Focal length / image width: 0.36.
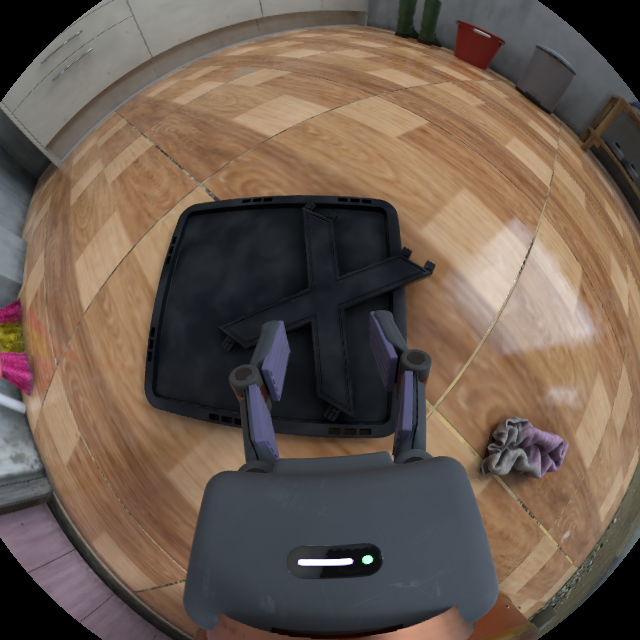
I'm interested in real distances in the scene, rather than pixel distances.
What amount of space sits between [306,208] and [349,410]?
0.19m

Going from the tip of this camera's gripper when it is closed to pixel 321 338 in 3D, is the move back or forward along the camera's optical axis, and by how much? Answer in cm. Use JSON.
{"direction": "forward", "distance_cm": 5.2}

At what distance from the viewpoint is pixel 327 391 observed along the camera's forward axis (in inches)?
6.99

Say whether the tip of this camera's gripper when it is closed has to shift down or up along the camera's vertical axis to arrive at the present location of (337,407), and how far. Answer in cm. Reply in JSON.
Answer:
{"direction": "down", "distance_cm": 5.5}

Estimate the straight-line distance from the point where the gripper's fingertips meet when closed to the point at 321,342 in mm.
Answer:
51

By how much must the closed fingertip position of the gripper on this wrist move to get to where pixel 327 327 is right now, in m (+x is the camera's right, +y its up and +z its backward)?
(0.001, 0.008, -0.053)

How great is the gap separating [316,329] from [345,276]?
0.05 m

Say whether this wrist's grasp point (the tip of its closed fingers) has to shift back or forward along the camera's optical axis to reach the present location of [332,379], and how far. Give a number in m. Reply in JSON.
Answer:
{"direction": "forward", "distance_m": 0.044}

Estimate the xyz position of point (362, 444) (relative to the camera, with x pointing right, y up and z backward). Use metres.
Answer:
(0.039, -0.114, -0.190)

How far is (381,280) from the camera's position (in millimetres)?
194

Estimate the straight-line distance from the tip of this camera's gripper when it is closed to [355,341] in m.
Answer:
0.07

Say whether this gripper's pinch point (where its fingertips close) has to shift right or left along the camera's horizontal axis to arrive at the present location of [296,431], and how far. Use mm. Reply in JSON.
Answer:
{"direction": "left", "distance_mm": 25}

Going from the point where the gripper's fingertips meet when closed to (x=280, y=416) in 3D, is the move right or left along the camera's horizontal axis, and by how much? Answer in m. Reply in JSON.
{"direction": "left", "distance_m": 0.039}

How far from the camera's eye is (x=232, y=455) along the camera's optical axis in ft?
0.62

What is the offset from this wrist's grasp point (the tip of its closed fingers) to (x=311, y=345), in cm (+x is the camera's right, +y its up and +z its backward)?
(-1.3, -0.8, -6.5)

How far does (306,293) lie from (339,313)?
0.03 metres

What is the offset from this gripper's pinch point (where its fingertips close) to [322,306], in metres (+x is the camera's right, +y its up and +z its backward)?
(-0.003, 0.025, -0.057)

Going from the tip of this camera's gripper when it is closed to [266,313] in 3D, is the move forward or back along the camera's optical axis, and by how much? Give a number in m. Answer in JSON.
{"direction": "forward", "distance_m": 0.060}

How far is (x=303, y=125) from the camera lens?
0.935 ft

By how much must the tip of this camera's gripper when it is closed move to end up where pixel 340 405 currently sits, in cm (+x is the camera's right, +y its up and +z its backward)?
(1.1, -5.3, -3.9)
